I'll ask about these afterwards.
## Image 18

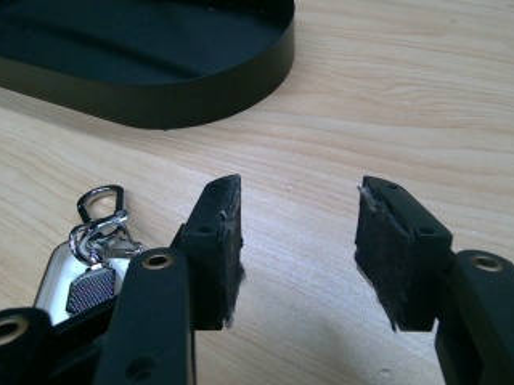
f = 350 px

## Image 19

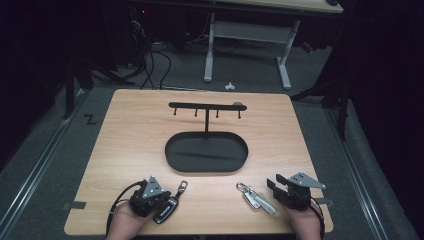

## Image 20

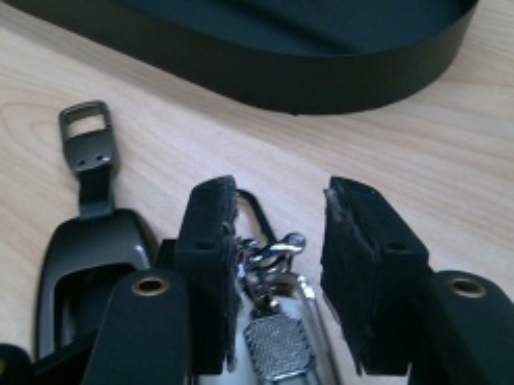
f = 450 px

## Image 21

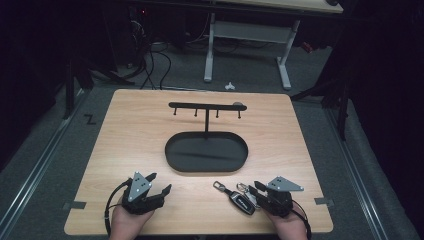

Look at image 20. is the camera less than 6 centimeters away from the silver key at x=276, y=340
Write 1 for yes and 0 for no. 0
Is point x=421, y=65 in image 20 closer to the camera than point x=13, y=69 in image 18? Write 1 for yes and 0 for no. 1
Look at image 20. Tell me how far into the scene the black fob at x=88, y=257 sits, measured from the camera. 13.2 centimeters
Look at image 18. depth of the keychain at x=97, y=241 13.7 centimeters
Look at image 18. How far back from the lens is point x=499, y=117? 18.6 centimeters
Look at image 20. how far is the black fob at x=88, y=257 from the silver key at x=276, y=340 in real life 6.0 centimeters
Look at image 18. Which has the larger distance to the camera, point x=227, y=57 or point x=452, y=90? point x=227, y=57
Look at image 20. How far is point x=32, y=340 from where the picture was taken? 13.6 centimeters
